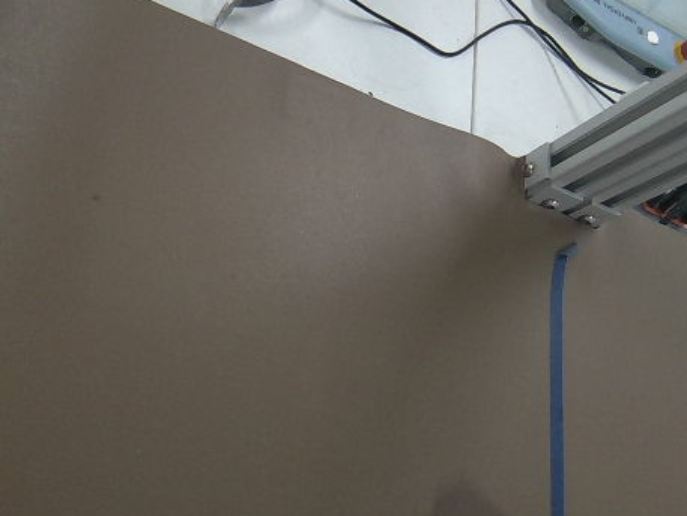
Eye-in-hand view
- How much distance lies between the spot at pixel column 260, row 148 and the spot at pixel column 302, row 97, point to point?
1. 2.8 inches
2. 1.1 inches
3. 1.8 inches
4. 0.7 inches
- 3.
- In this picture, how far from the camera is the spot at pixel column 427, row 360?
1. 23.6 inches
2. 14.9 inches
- 2.
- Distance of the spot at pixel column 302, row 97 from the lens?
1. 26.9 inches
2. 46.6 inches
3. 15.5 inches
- 3.
